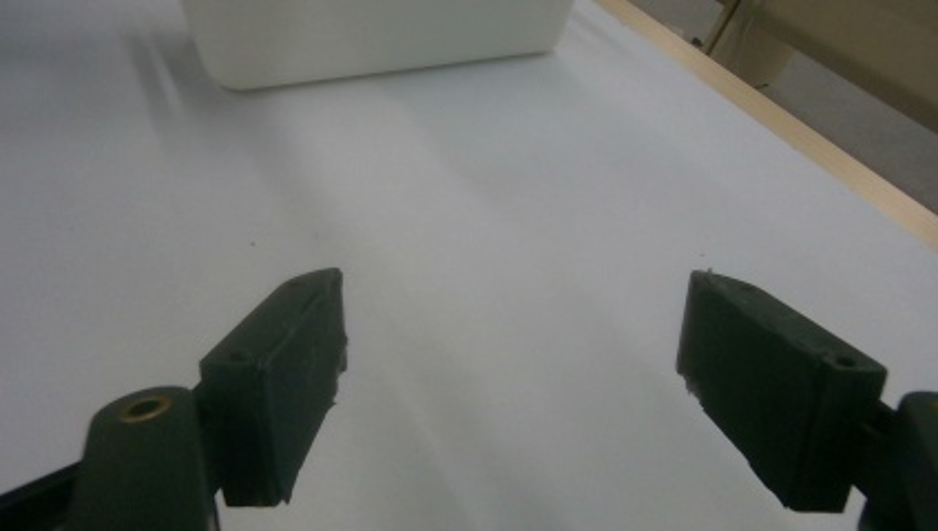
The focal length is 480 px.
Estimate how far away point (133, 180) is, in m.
0.24
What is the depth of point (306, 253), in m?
0.23
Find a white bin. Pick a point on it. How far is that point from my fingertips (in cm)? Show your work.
Where the fingertips would meet: at (506, 293), depth ≈ 11.2 cm
White bin: at (271, 43), depth ≈ 27.5 cm
Ahead = object depth - fingertip depth = 27.5 - 11.2 = 16.3 cm
Right of the fingertips ≈ -12.2 cm
Down from the fingertips ≈ -13.4 cm
Distance = sqrt(ahead^2 + right^2 + down^2) = sqrt(16.3^2 + (-12.2)^2 + (-13.4)^2) = 24.4 cm
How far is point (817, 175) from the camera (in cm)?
35.0
